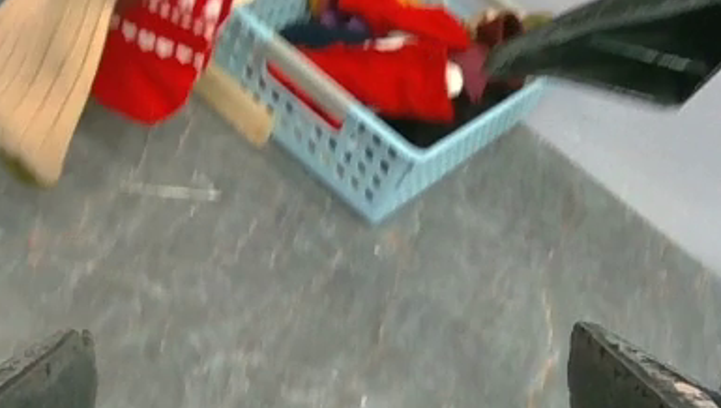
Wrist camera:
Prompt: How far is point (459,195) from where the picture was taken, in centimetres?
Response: 68.7cm, roughly.

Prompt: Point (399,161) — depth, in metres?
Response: That's 0.570m.

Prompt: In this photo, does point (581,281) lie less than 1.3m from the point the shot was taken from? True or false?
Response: true

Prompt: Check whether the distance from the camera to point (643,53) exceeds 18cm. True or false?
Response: true

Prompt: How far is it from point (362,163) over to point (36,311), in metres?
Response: Somewhere around 0.249m.

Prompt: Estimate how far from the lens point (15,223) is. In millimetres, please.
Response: Estimated at 492mm.

